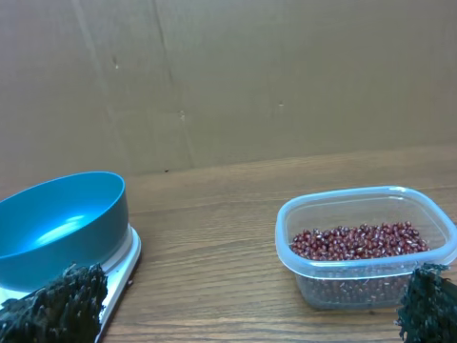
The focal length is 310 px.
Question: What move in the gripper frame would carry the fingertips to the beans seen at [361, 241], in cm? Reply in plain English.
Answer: It's 10.3 cm right, 12.5 cm down and 18.4 cm forward in the gripper's frame.

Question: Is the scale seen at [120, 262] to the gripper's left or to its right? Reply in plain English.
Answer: Easy: left.

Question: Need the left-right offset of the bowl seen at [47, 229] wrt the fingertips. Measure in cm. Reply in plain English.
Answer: It comes to 27.9 cm left.

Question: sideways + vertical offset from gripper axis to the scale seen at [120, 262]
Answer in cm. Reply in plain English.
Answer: Shift 16.5 cm left and 18.0 cm down.

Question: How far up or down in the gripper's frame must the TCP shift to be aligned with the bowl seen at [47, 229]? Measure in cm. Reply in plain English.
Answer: The up/down move of the end effector in its own frame that lines it up with the bowl seen at [47, 229] is 16.6 cm down.

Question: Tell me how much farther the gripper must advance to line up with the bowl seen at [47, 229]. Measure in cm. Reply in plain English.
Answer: Around 26.0 cm forward.

